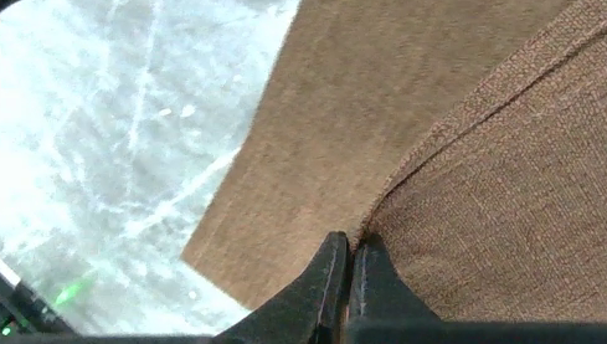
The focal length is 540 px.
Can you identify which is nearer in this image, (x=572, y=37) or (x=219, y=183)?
(x=572, y=37)

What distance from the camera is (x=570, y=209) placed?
5.61 inches

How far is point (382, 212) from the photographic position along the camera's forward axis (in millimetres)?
159

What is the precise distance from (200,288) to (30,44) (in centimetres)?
14.4

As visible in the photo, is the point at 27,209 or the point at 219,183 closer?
the point at 219,183

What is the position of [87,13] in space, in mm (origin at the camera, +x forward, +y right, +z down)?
(247, -92, -69)

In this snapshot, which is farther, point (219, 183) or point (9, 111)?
point (9, 111)

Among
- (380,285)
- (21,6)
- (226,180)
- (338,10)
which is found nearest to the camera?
(380,285)

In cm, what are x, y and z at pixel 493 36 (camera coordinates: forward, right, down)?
(15.6, 5.7, -4.1)

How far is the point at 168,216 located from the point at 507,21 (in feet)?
0.611

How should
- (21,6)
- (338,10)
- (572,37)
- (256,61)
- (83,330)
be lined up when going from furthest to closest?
1. (83,330)
2. (21,6)
3. (256,61)
4. (338,10)
5. (572,37)

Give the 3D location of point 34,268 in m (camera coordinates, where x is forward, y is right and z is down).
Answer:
(0.367, -0.169, 0.062)

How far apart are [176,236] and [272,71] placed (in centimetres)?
11.2

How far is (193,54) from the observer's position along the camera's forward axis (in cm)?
22.4

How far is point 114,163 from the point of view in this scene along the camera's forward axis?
27.9 cm

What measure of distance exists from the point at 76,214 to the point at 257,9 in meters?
0.179

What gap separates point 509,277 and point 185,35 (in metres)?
0.153

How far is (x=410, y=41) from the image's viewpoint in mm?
171

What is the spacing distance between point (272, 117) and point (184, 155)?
58 millimetres

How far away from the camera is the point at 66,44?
263mm

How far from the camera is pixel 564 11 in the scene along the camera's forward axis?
0.132 metres

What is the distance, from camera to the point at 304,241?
0.221 meters

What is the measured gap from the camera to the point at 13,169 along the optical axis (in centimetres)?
33.2
